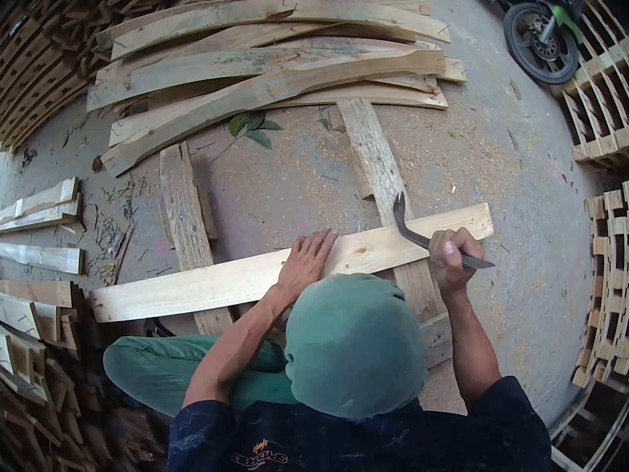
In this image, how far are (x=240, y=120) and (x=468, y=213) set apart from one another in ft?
2.329

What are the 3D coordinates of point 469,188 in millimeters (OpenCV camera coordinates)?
(539, -164, 727)

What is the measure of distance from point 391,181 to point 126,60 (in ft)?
3.256

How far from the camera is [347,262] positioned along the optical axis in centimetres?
54.8

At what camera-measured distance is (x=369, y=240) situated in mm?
558

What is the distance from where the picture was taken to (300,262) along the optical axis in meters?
0.502

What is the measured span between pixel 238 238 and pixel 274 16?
2.249 feet

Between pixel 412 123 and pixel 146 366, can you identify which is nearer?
pixel 146 366

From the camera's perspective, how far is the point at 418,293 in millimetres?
588

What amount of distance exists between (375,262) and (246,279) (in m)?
0.292

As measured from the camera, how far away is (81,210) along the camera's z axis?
24.57 inches

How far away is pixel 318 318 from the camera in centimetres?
17.1

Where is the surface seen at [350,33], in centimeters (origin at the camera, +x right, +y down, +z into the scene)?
(13.1, -70.1, 64.4)

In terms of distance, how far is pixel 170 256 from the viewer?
62.9 centimetres

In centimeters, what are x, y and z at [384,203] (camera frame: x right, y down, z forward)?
(17.3, -8.0, 59.4)

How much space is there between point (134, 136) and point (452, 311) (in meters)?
0.909

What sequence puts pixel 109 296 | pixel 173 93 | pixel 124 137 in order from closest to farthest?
pixel 109 296 → pixel 124 137 → pixel 173 93

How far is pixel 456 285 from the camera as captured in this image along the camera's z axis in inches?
11.70

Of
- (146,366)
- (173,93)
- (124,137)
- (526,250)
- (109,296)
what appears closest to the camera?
(146,366)

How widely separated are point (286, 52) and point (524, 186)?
1041 millimetres

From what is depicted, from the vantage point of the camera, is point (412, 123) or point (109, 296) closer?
point (109, 296)

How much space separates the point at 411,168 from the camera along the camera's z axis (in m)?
0.708

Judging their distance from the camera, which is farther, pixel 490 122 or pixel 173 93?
pixel 490 122
